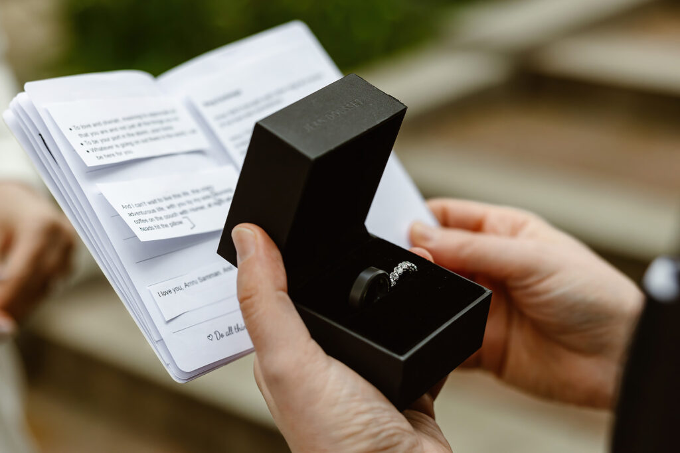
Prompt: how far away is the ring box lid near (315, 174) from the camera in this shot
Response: 36.3 centimetres

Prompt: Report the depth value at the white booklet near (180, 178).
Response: 43.9 centimetres

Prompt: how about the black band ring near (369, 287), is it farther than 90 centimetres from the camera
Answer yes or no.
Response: no

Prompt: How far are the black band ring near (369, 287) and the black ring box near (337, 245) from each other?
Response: 2.9 centimetres

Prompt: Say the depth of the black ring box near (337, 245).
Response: 41.4 centimetres

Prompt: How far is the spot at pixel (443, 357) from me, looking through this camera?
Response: 39.5 centimetres

